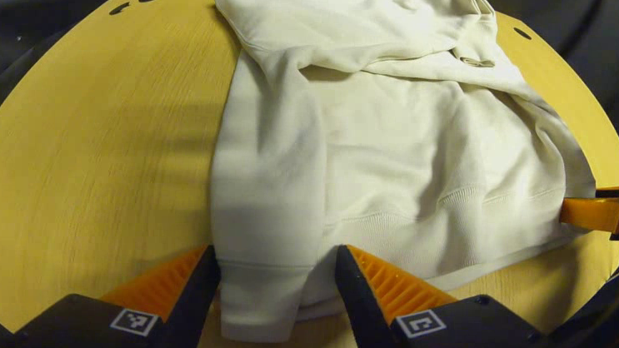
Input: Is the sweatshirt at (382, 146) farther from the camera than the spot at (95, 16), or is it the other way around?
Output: The spot at (95, 16).
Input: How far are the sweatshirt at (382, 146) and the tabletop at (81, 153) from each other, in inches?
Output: 9.5 inches.
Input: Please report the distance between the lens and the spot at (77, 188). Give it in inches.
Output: 5.8 inches.
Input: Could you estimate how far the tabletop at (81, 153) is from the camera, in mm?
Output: 161 millimeters.
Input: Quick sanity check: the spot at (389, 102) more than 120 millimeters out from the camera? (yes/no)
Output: Yes.
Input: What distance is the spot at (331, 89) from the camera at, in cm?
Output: 21.1 centimeters.
